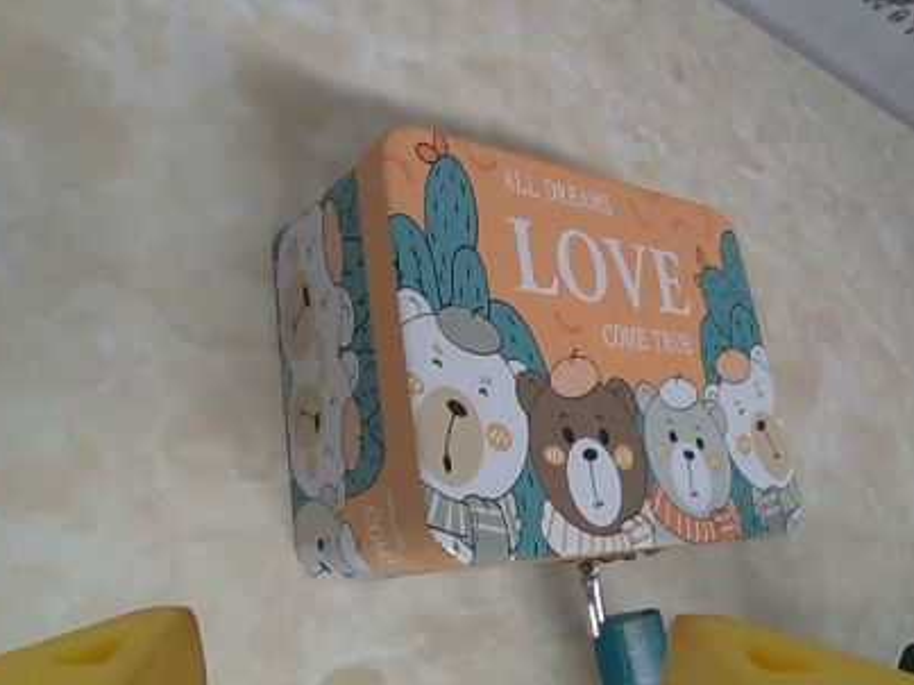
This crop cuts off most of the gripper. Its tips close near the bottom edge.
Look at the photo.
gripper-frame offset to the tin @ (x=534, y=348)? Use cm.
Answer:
3.0 to the right, then 5.0 down, then 17.0 forward
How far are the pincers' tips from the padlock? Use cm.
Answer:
23.4
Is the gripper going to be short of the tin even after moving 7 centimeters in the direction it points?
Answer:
yes
